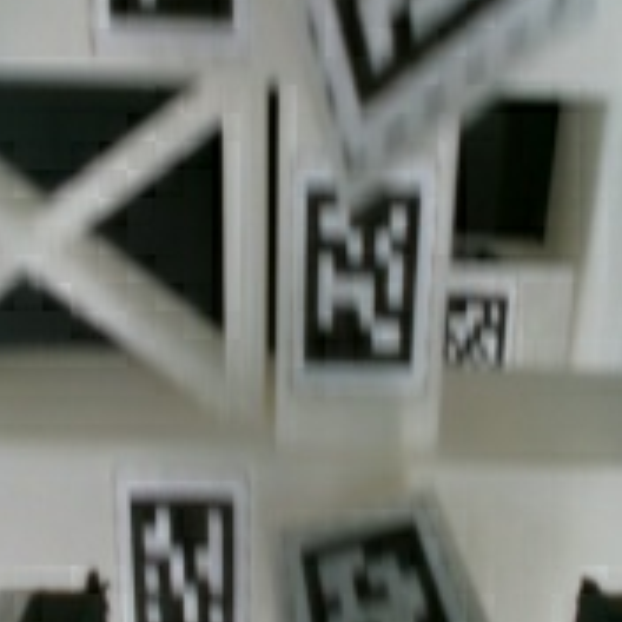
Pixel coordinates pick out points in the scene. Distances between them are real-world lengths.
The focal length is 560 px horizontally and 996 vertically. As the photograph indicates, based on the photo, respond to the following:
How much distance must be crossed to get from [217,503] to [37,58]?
0.056m

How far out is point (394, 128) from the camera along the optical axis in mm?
67

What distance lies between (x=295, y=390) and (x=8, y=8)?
0.201 ft

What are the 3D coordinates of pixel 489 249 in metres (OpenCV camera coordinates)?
(0.064, -0.012, 0.200)

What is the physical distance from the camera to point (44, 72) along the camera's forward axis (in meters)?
0.095

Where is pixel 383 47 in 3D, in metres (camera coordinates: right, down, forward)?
(0.008, -0.017, 0.065)

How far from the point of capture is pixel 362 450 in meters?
0.111

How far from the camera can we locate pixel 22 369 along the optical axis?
0.126 metres

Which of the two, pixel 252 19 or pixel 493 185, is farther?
pixel 493 185

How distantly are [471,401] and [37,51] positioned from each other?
96 mm

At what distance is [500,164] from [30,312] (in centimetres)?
17.2

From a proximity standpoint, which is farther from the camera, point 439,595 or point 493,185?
point 493,185

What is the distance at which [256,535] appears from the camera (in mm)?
113

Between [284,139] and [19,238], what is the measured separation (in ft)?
0.175

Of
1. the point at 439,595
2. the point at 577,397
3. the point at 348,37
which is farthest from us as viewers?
the point at 577,397

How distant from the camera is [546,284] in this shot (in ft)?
0.603

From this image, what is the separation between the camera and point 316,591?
90 mm

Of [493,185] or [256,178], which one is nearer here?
[256,178]

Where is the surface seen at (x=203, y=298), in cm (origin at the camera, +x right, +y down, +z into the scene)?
(-4.0, -0.3, 20.6)

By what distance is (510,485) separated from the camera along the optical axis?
0.111m

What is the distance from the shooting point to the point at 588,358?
0.606 feet

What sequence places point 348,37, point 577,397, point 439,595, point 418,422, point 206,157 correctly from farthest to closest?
point 206,157, point 577,397, point 418,422, point 439,595, point 348,37
